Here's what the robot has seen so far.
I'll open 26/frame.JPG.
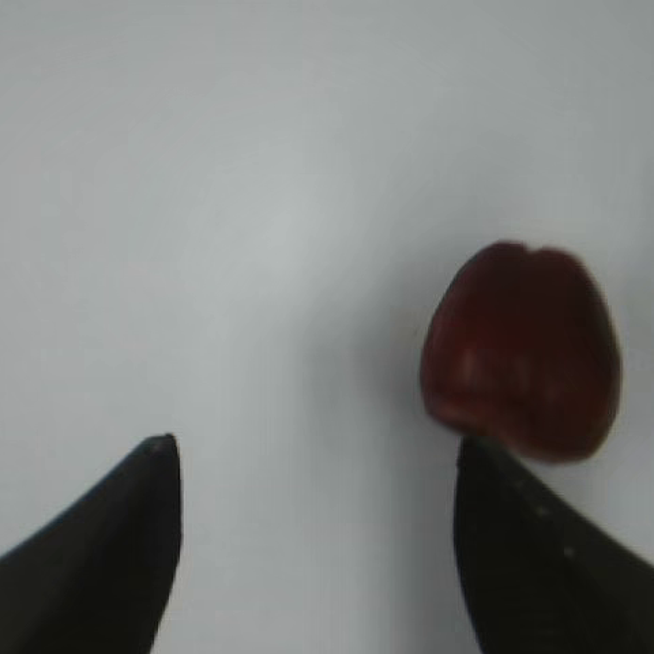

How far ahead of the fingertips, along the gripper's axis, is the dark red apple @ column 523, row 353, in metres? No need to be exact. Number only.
0.11
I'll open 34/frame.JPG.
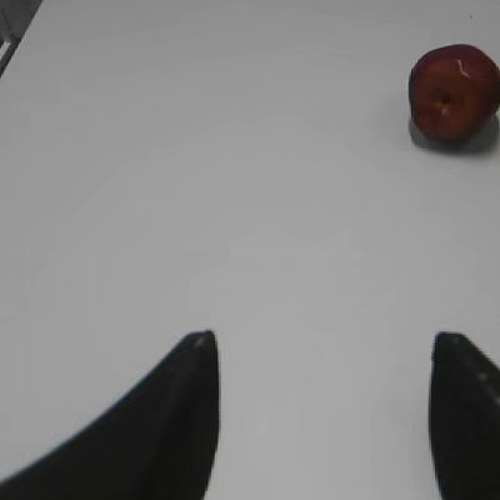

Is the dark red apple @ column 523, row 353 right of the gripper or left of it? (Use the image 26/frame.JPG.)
right
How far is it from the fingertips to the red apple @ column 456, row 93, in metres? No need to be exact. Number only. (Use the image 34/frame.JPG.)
0.37
